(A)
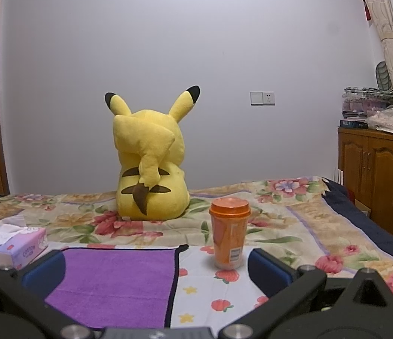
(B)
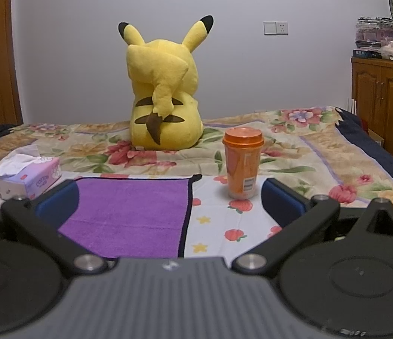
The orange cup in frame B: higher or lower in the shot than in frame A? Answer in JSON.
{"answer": "higher"}
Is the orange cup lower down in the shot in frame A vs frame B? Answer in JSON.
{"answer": "yes"}
